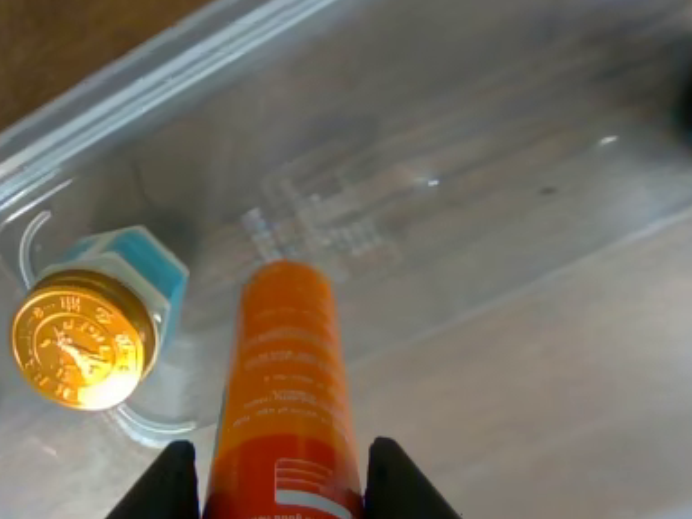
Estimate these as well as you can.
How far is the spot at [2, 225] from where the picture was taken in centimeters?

19.5

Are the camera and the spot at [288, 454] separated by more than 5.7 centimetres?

yes

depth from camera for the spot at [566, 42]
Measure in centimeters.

18.9

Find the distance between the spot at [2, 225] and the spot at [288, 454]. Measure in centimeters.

16.1

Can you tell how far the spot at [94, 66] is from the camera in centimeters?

18.1

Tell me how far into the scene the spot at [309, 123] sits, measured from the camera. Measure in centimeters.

19.1

